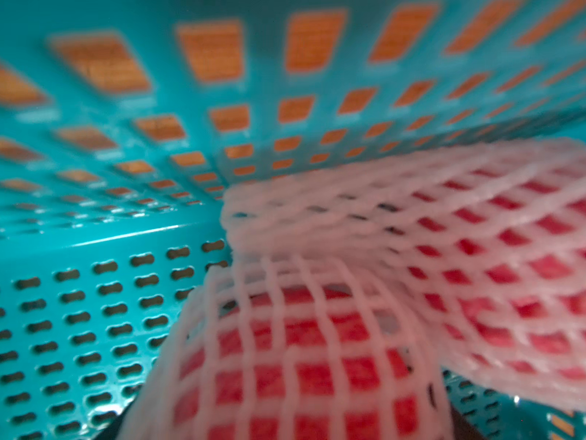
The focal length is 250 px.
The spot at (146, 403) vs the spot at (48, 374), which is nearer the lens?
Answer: Between the spot at (48, 374) and the spot at (146, 403), the nearer to the camera turns out to be the spot at (146, 403).
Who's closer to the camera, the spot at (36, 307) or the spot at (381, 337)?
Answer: In the depth comparison of the spot at (36, 307) and the spot at (381, 337), the closer one is the spot at (381, 337).
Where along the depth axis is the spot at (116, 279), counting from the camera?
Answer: Along the camera's viewing axis, the spot at (116, 279) is 0.106 m out.
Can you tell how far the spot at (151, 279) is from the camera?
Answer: From the viewpoint of this photo, the spot at (151, 279) is 0.110 m away.
